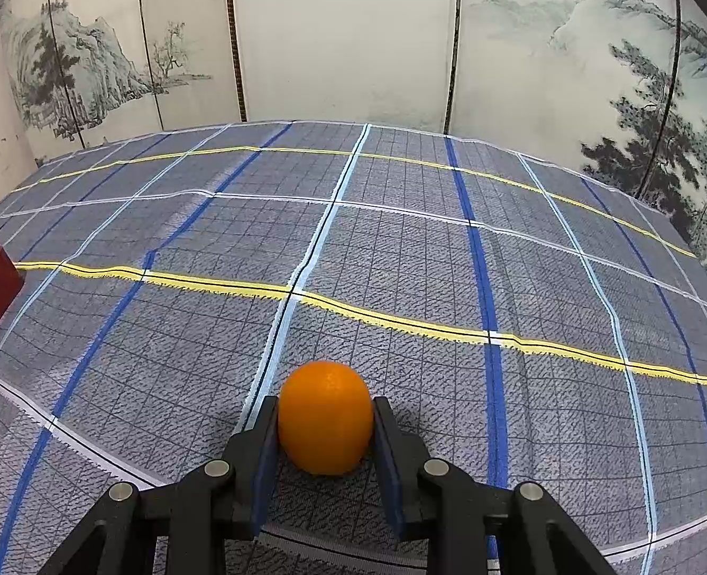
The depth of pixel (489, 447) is 4.4 in.
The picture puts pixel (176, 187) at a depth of 10.5 in.
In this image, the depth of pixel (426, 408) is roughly 4.9 in.
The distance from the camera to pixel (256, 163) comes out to 11.8 in.
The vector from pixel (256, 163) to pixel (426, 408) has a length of 10.9 in.
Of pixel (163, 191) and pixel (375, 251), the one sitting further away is pixel (163, 191).
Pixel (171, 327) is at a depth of 5.9 in.
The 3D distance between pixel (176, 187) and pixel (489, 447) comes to 12.4 in.
